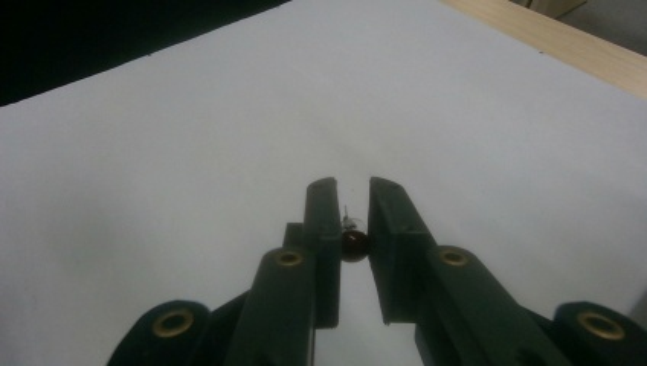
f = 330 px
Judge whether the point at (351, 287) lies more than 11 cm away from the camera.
yes
